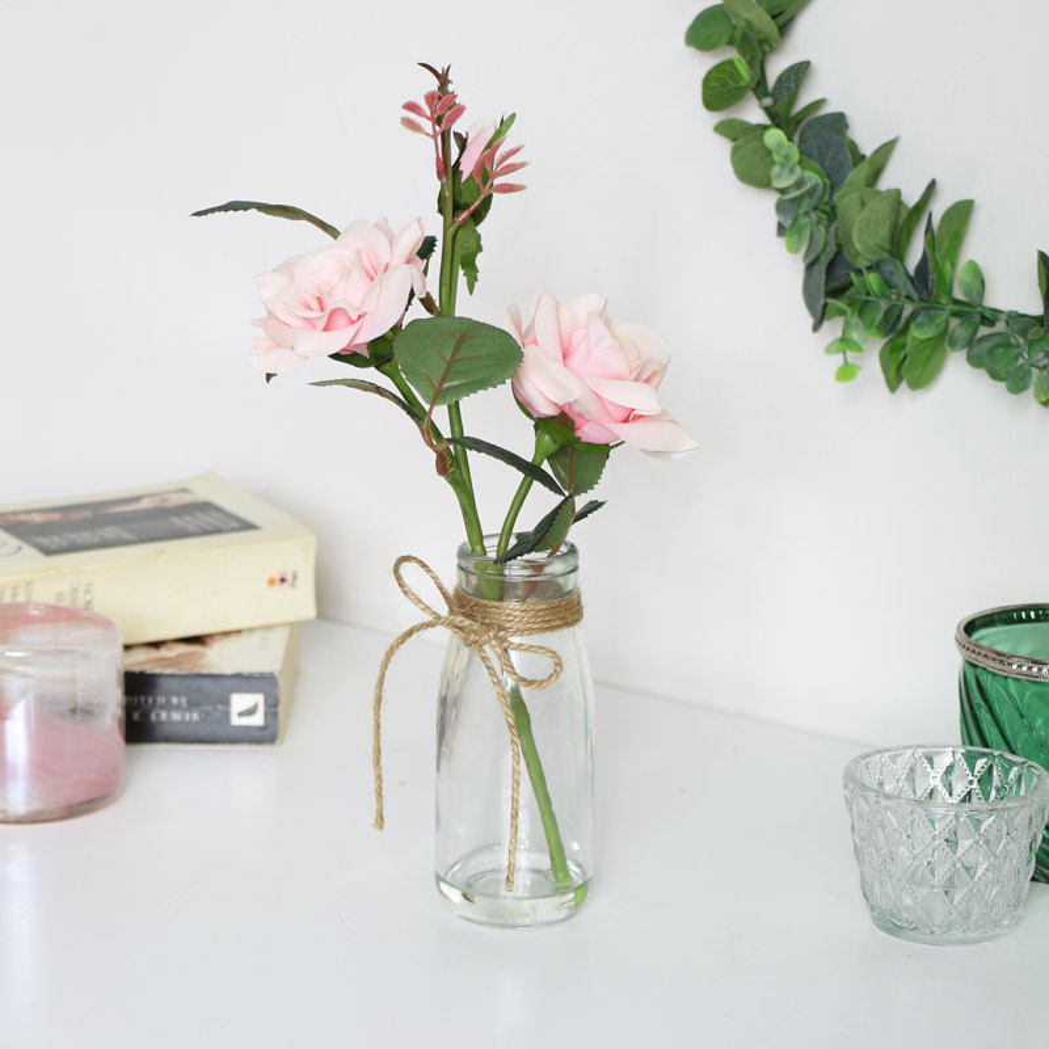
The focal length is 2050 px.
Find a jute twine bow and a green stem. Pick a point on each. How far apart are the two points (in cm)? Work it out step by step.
Jute twine bow: at (492, 652), depth: about 71.3 cm
Green stem: at (539, 787), depth: about 72.0 cm
Gap across the image: about 5.1 cm
Depth gap = 72.0 - 71.3 = 0.7 cm
Distance = sqrt(gap across the image^2 + depth gap^2) = sqrt(5.1^2 + 0.7^2) = 5.1 cm
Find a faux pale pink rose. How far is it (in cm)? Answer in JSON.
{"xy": [595, 374], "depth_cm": 67.0}
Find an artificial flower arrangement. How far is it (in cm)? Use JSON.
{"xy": [471, 359], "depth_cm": 65.9}
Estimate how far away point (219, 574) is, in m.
0.920
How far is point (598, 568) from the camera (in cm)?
95.7
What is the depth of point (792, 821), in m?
0.811
